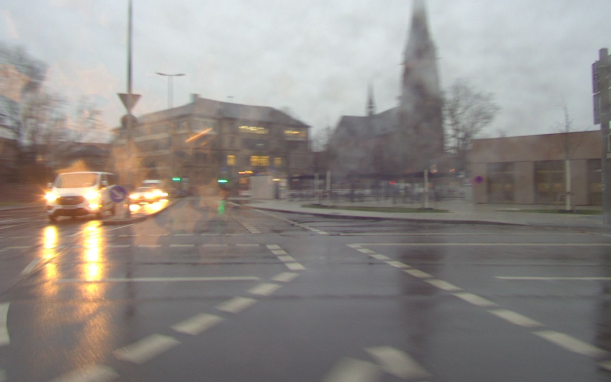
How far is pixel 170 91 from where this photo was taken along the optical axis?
41691mm

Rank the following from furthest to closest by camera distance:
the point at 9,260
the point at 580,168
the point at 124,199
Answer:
the point at 580,168
the point at 124,199
the point at 9,260

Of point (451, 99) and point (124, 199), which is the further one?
point (451, 99)

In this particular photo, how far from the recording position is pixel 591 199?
87.9 feet

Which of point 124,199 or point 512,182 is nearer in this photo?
point 124,199

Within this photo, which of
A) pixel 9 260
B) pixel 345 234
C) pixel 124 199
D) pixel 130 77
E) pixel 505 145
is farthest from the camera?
pixel 505 145

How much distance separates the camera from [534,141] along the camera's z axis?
28502 millimetres

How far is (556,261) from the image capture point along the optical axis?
28.0 m

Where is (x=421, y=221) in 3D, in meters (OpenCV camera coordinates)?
(4.43, 1.13, 16.46)

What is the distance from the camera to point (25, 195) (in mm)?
53989

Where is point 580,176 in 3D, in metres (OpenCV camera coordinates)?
(17.22, -0.90, 26.87)

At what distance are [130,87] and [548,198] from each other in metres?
26.1

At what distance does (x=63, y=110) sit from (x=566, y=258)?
219ft

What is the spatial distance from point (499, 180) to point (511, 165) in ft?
4.22

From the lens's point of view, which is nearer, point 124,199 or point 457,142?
point 124,199

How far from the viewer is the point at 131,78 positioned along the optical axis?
15.8 m

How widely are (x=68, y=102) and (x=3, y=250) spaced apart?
64.5m

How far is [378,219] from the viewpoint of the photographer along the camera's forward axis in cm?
1741

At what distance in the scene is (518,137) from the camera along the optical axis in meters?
29.1

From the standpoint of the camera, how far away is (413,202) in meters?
36.3

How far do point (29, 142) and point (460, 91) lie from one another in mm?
70865

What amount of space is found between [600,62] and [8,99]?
71.5 meters

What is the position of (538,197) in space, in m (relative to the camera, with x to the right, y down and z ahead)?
(15.53, 0.42, 28.72)
